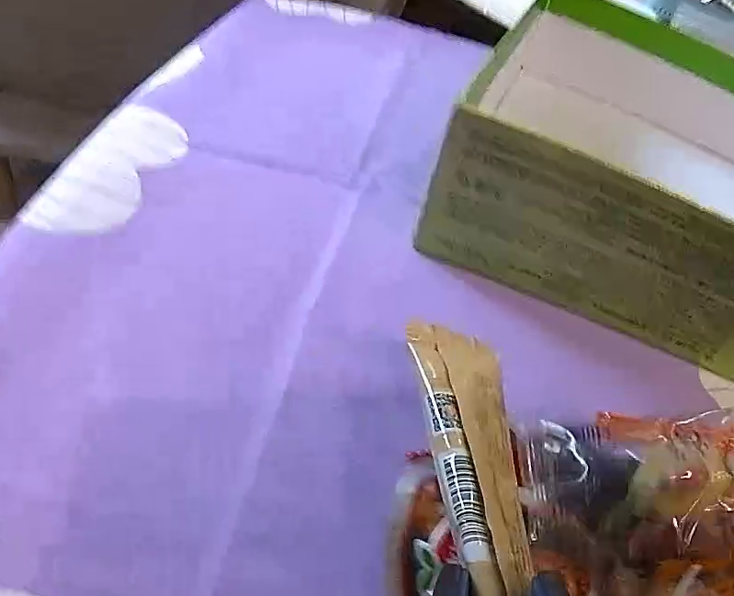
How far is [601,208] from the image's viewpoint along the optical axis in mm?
240

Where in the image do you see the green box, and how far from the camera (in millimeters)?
(685, 269), 240 millimeters

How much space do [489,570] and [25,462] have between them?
0.147 m

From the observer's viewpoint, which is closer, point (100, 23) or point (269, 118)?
point (269, 118)

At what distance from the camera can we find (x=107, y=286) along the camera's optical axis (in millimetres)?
245

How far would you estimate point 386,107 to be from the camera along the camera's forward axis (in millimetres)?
358

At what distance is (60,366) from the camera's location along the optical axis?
0.218 m

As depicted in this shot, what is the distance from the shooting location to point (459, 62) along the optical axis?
414 mm

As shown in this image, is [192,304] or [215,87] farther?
[215,87]

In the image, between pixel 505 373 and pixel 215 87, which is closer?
pixel 505 373

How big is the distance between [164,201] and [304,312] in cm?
8.4

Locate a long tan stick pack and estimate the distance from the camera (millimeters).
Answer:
[483, 453], 158 millimeters

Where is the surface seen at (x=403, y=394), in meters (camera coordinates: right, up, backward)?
(0.012, -0.032, -0.230)

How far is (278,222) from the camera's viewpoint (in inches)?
11.05

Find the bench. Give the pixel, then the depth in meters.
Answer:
(199,288), 0.249 meters

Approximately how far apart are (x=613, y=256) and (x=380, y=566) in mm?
145

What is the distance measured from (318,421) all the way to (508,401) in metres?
0.068

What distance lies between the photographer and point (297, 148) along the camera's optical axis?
0.319m

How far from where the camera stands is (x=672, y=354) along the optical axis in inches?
10.53

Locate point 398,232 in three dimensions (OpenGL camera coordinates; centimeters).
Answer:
(1.3, 2.7, -28.8)
